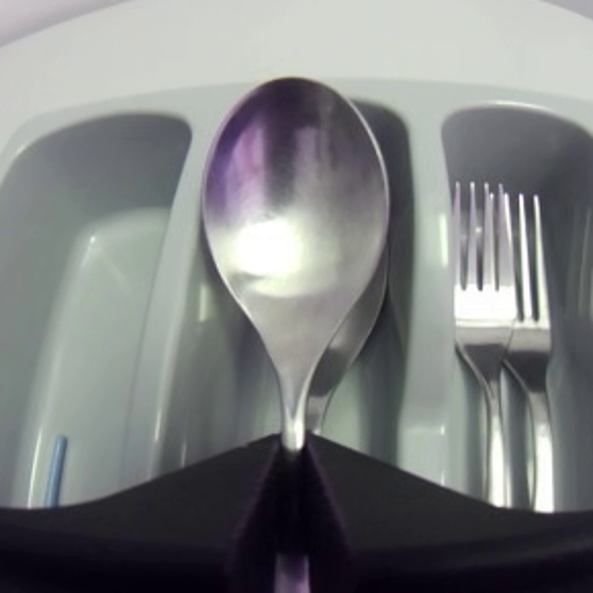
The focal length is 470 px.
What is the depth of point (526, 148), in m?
0.13
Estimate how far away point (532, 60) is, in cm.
22.2
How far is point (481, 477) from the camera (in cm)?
12.8
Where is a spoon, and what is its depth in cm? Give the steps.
Position in the image: (297, 189)
Edge pixels: (215, 265), (377, 265)
Apparent size = 377 - 215 = 162 px
Physical size ≈ 3.6 cm
Distance = focal length · physical size / apparent size = 470 · 3.6 / 162 = 10.4 cm
